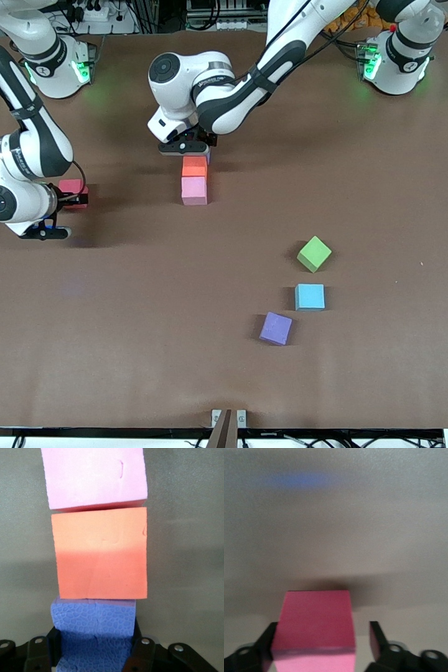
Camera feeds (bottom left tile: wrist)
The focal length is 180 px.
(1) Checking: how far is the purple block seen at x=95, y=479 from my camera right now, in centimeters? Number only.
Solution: 11.1
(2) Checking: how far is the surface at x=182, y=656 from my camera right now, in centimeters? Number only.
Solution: 9.9
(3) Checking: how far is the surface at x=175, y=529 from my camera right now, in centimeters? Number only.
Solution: 16.6
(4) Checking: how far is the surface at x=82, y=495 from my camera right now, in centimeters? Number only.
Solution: 11.3
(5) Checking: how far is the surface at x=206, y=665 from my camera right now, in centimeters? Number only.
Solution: 9.2
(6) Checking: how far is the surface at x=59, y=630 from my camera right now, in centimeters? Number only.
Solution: 13.0
